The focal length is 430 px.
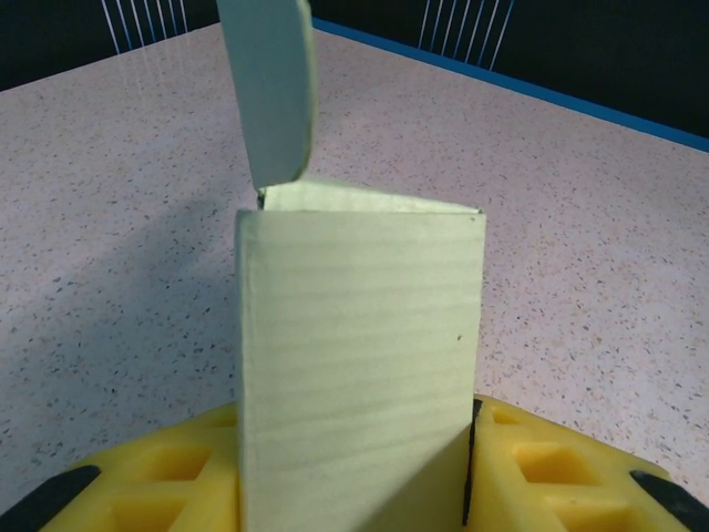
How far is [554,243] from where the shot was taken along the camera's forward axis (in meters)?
0.336

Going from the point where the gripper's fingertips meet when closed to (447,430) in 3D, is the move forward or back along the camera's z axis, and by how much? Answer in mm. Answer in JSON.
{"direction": "back", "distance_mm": 22}

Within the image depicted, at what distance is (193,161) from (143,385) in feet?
0.683

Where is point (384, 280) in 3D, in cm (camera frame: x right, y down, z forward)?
(0.5, 0.2, 6.4)

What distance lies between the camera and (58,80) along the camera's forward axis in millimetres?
439

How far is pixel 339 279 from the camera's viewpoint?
0.202 ft

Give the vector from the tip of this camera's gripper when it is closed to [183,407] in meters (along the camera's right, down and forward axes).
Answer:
(-0.087, 0.037, 0.122)

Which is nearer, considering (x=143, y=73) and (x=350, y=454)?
(x=350, y=454)

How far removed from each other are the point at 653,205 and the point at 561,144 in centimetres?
11.1

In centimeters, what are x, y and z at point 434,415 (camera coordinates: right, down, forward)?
(1.3, 2.4, 6.9)

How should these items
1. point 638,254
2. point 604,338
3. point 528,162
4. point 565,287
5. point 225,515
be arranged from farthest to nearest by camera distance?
point 528,162 → point 638,254 → point 565,287 → point 604,338 → point 225,515

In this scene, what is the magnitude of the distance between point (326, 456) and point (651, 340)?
29.1cm

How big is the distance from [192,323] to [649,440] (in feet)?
0.853

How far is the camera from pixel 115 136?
0.378 meters

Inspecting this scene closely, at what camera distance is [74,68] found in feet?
1.603

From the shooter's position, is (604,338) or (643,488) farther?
(604,338)

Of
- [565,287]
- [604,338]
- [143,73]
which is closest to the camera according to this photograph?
[604,338]

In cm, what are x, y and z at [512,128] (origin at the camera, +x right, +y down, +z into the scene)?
(17.1, -14.9, 46.5)

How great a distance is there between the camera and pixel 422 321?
0.067m

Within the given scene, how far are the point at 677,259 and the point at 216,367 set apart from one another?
1.150 feet

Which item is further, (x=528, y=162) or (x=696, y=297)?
(x=528, y=162)

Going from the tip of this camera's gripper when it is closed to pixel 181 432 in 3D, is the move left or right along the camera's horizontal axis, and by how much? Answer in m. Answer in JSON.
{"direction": "left", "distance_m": 0.031}

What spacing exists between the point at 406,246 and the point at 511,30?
612 millimetres

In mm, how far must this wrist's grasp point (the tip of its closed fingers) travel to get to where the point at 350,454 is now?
30

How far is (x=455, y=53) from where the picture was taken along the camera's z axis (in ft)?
2.007

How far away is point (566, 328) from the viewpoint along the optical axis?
276 millimetres

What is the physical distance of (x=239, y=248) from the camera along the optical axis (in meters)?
0.057
